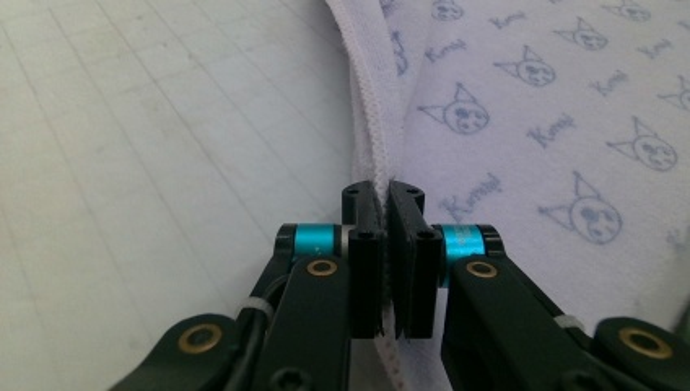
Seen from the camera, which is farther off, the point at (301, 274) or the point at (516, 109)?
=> The point at (516, 109).
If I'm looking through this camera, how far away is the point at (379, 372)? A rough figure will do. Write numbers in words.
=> Eighty-one millimetres.
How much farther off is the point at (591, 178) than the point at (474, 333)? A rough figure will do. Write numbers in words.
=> Seventy-four millimetres.
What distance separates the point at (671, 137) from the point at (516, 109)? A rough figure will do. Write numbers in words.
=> Seventy-three millimetres.
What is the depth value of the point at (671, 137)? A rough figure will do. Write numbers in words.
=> One hundred sixty-two millimetres.
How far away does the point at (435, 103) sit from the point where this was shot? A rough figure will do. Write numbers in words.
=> One hundred fifty-three millimetres.
